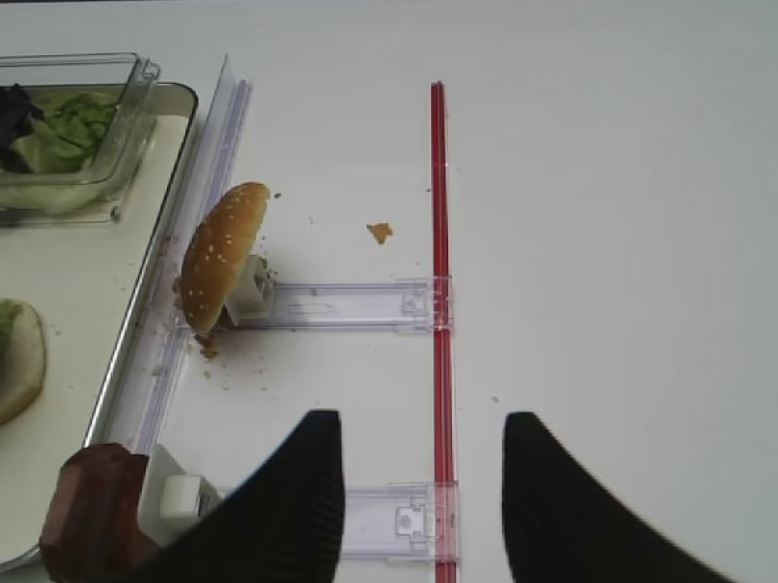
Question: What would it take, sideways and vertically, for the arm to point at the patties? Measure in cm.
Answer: Left by 14.1 cm, down by 12.0 cm

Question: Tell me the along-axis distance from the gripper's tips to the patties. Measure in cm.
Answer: 12.3 cm

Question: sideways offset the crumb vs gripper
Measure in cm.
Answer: Left by 2.9 cm

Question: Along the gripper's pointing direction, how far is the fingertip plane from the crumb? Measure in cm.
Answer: 33.1 cm

